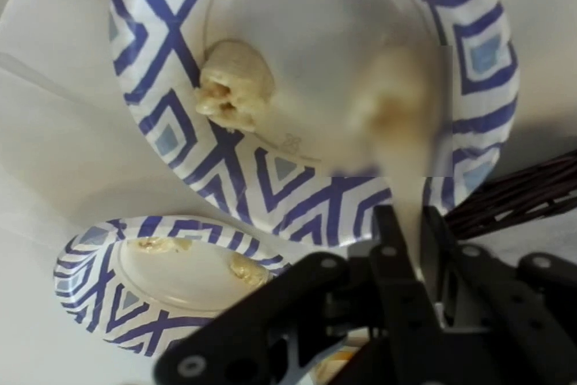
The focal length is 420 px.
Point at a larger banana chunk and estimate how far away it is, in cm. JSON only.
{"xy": [234, 95], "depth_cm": 17.9}
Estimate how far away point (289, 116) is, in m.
0.209
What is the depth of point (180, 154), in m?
0.181
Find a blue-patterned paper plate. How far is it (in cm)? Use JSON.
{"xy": [308, 206], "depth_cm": 20.8}
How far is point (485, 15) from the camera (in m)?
0.131
